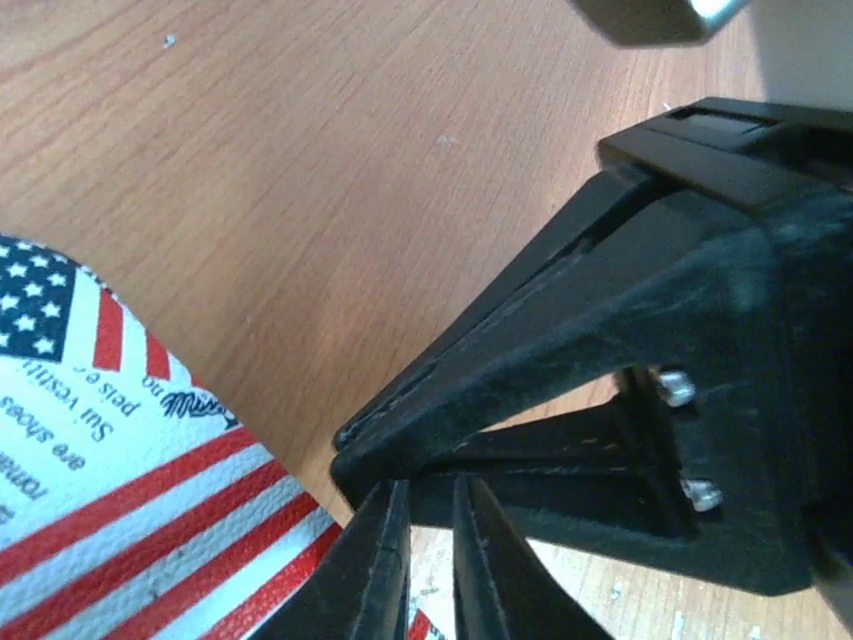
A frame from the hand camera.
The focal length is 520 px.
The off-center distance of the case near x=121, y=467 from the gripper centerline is 44 mm to the left.
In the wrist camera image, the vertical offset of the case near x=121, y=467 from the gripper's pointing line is 22 mm up.
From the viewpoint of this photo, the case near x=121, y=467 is 74 mm away.
